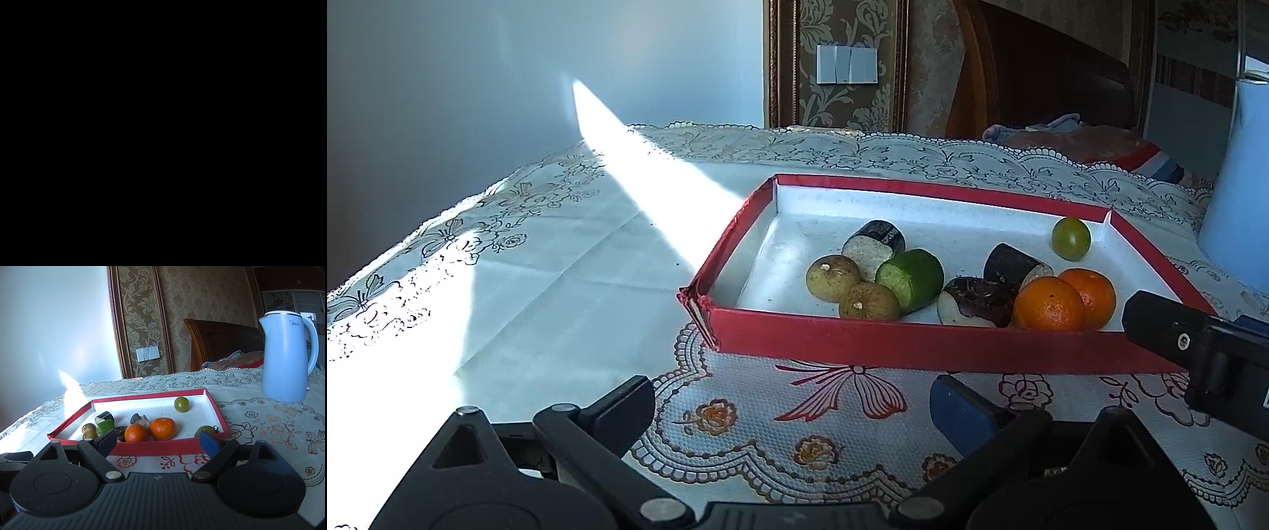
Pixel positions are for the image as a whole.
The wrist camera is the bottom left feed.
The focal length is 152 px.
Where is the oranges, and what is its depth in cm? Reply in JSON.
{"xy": [163, 429], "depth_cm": 23.3}
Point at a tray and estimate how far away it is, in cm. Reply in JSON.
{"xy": [154, 449], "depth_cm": 20.3}
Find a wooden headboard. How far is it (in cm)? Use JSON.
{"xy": [223, 341], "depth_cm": 138.8}
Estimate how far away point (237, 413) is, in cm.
28.5
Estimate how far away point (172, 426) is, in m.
0.237
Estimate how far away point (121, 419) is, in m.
0.341
